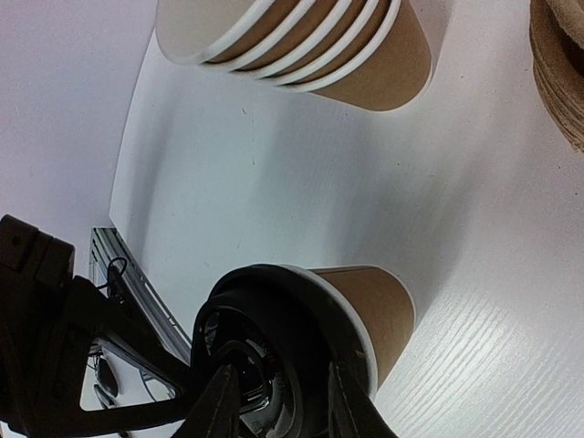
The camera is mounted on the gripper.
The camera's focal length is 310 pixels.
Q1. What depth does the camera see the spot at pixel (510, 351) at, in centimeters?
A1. Maybe 14 centimeters.

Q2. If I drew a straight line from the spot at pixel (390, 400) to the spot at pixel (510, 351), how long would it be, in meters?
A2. roughly 0.09 meters

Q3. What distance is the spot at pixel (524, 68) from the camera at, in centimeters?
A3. Its depth is about 13 centimeters.

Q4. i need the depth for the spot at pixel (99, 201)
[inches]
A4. The depth is 21 inches.

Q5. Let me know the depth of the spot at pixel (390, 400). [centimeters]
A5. Roughly 19 centimeters.

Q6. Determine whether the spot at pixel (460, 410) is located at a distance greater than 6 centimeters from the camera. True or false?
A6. true

